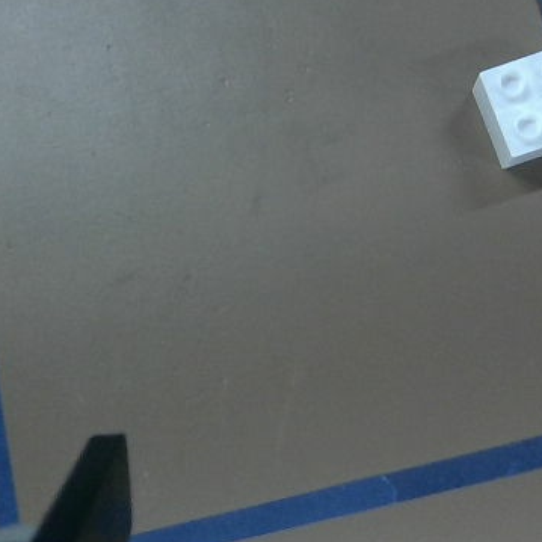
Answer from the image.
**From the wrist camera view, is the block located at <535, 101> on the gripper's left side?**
No.

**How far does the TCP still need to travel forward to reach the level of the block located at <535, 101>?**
The block located at <535, 101>: 8.5 centimetres.

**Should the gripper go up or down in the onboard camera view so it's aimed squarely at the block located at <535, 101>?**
Up, in its own frame.

